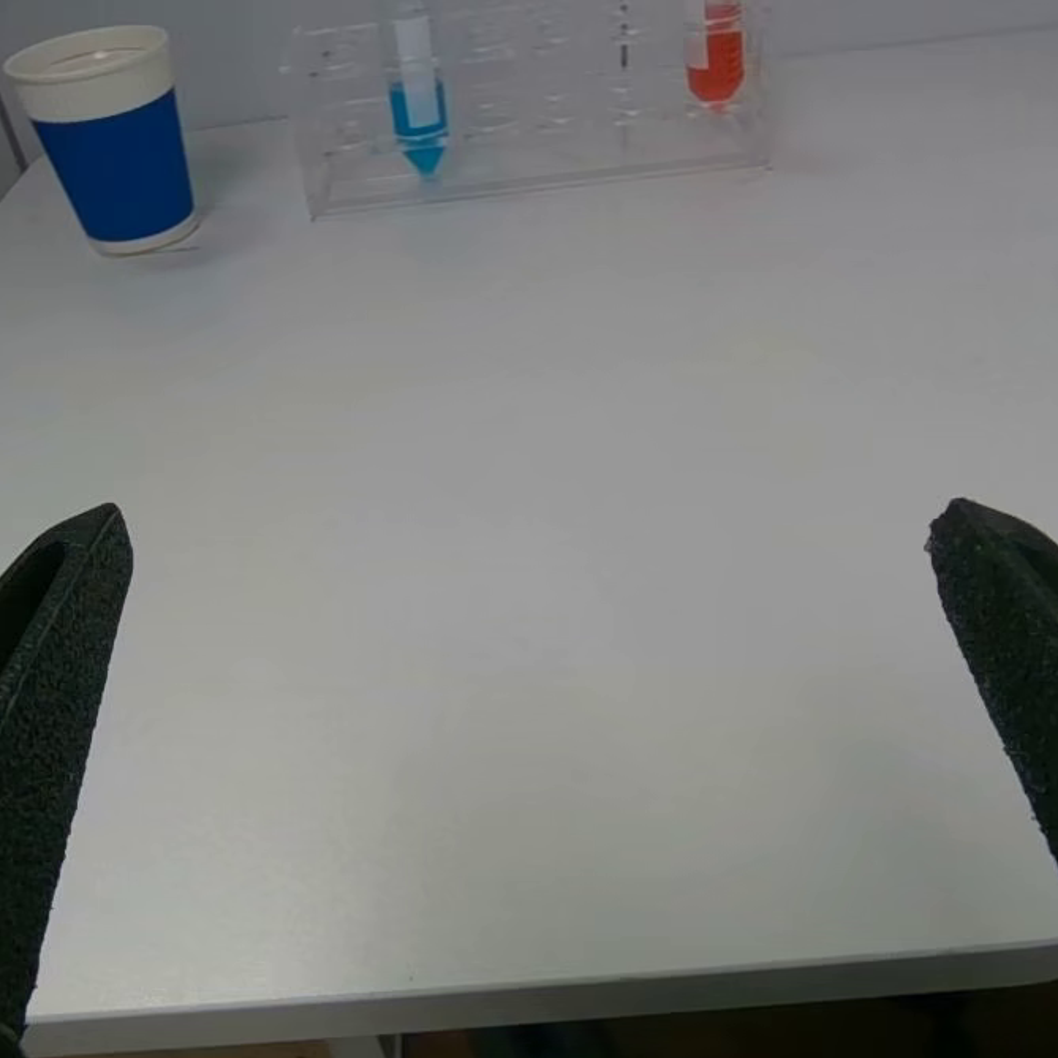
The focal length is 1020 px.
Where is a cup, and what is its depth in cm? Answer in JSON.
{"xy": [92, 76], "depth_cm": 46.5}
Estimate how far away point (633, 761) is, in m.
0.255
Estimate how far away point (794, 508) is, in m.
0.321
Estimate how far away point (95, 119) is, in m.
0.478
